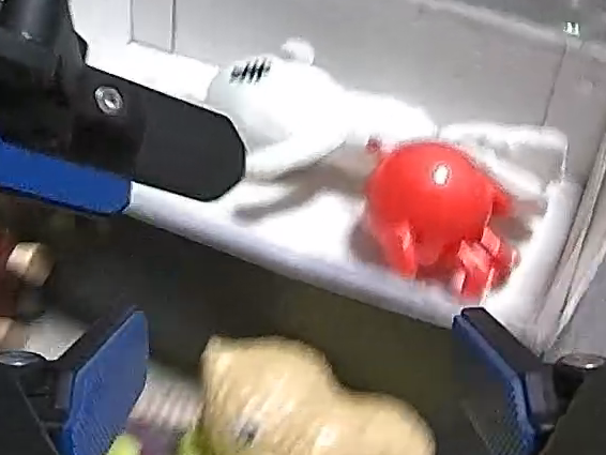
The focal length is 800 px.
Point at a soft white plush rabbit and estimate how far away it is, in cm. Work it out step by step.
Pixel: (294, 116)
Opposite edges: (205, 102), (564, 139)
Size in the image = √((564 - 205)² + (139 - 102)²) = 361 px
Physical size ≈ 15.5 cm
Distance from the camera = focal length · physical size / size in the image = 800 · 15.5 / 361 = 34.3 cm
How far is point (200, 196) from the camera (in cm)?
16.6
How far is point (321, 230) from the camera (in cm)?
32.7
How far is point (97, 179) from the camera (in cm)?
19.6
